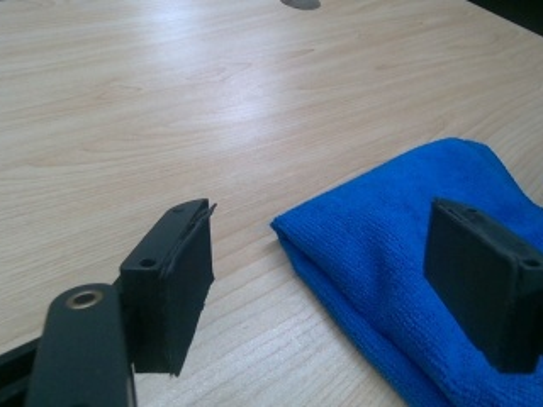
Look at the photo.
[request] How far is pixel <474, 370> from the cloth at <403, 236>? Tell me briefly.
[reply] 0.062 meters
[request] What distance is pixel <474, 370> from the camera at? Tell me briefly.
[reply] It's roughly 0.140 meters from the lens.
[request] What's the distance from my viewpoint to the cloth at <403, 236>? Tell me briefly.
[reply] Its depth is about 0.174 meters.
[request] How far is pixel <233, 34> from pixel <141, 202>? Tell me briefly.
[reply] Roughly 0.223 meters in a straight line.
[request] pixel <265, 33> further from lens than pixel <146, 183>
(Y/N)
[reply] Y
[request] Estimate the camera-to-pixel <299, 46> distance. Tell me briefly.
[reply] Around 0.358 meters.
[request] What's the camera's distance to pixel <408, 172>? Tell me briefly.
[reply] It's about 0.208 meters away.
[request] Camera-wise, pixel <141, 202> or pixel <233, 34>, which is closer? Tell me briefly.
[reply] Pixel <141, 202> is nearer.
